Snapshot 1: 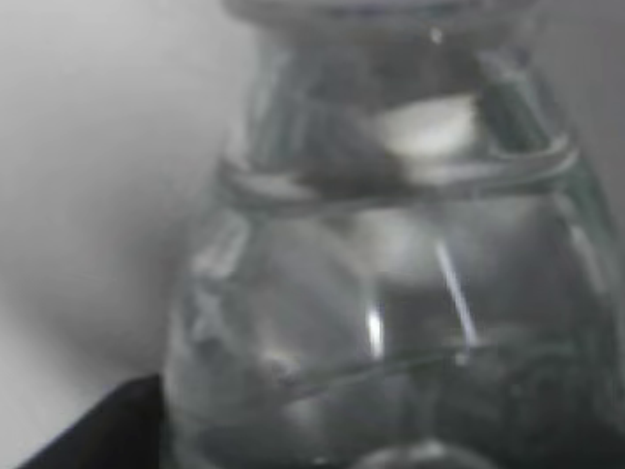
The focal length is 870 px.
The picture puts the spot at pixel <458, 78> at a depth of 12.0 cm.
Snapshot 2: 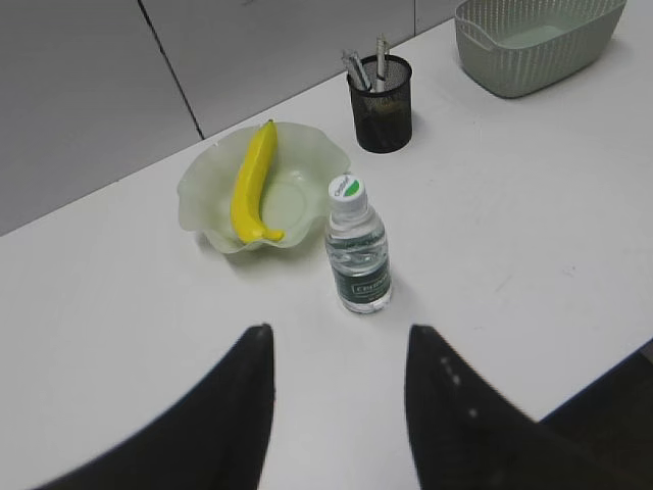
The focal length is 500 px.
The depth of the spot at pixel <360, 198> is 42.2 cm.
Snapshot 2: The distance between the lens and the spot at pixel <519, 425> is 7.7 cm.
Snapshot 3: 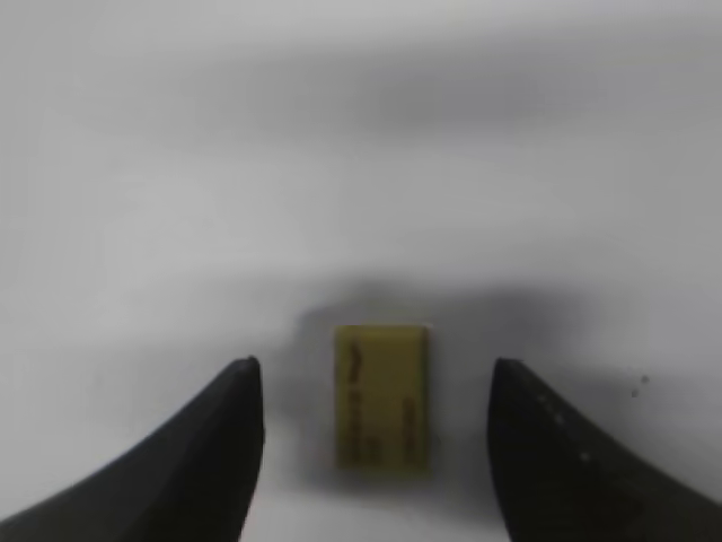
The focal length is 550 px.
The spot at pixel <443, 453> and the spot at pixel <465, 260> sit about 4.8 cm from each other.
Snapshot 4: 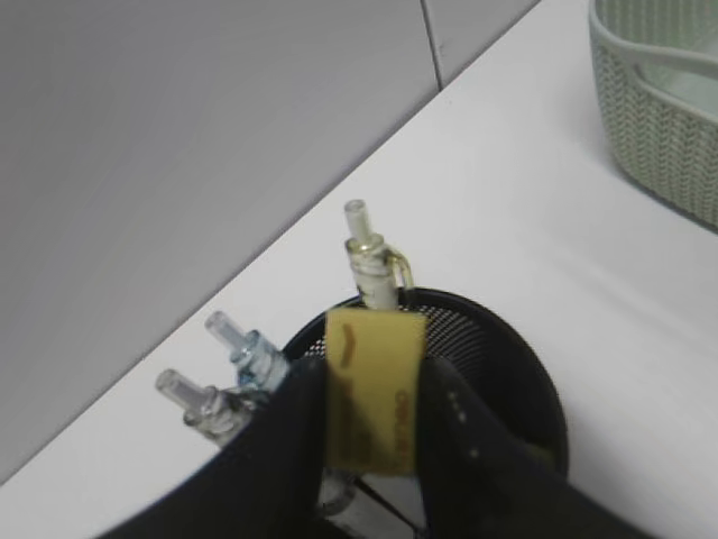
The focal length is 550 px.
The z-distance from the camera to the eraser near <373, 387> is 11.2 cm.
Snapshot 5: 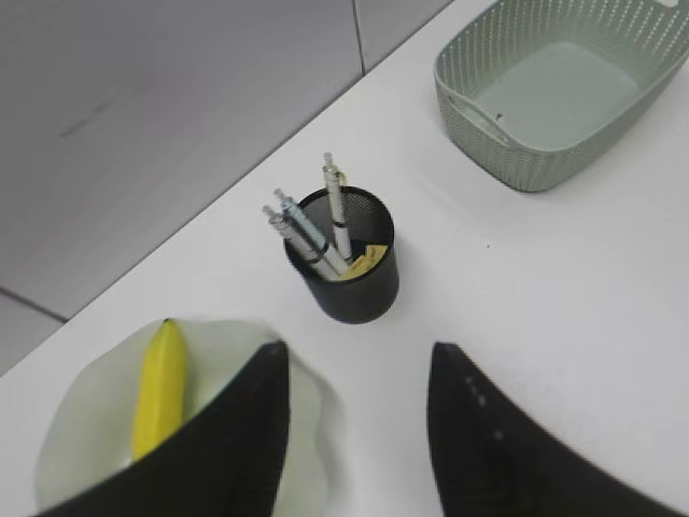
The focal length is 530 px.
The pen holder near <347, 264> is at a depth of 41.4 cm.
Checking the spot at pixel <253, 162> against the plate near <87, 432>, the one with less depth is the plate near <87, 432>.
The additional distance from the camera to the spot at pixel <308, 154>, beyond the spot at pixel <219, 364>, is 9.8 cm.
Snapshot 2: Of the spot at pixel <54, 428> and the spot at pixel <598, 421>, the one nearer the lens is the spot at pixel <54, 428>.
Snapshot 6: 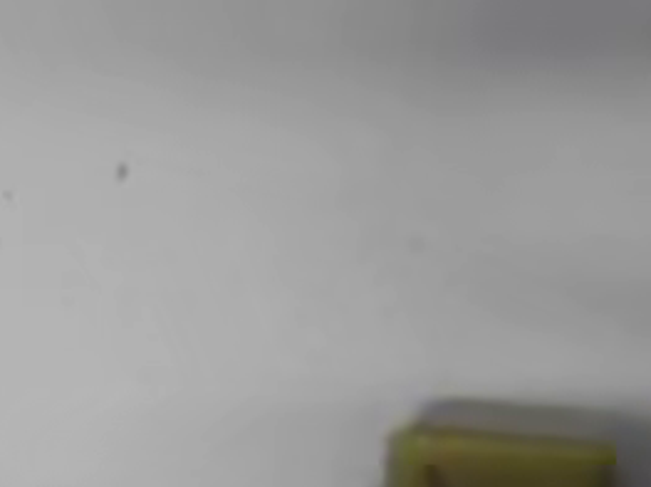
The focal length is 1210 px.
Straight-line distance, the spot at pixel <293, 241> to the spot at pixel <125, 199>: 1.9 cm.
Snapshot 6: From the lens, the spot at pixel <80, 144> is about 13.7 cm away.
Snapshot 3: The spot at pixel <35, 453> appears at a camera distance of 15.6 cm.
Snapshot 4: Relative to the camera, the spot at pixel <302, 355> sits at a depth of 16.6 cm.
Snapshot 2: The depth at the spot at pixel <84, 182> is 71.9 cm.
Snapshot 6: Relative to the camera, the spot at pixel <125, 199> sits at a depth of 13.5 cm.
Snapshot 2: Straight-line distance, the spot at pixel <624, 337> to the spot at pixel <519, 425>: 48.3 cm.
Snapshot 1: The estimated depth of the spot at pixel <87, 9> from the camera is 11.8 cm.
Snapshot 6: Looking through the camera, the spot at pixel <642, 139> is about 12.4 cm away.
